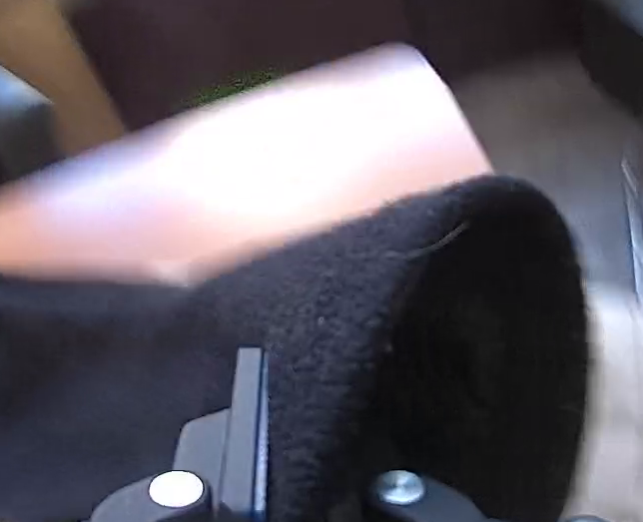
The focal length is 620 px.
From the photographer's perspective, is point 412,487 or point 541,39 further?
point 541,39

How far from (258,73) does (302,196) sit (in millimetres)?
1016

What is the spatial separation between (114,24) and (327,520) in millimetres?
1281

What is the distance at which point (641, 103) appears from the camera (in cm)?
120.8

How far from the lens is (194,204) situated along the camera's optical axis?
38.2 cm

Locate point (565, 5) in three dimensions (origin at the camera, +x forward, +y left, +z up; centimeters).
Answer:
(133.5, -61.3, 61.2)

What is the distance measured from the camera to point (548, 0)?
4.349 feet

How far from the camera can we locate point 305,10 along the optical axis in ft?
3.95

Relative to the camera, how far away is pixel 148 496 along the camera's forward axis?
0.262 ft

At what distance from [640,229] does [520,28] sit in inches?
23.50

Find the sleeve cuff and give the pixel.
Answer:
(430, 327)

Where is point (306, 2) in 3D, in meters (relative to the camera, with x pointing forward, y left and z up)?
(1.193, 0.027, 0.533)

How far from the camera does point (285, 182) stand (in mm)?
371

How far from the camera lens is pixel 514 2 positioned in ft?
4.34

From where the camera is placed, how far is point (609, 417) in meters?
0.18

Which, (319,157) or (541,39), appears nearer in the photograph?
(319,157)

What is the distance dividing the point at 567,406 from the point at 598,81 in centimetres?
144.2
